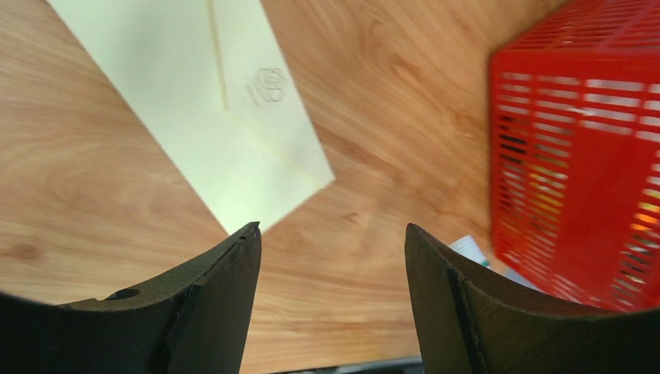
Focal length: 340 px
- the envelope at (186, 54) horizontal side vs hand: left
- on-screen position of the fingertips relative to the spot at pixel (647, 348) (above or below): above
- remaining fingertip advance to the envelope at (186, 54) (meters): 0.125
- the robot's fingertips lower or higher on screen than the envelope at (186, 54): lower
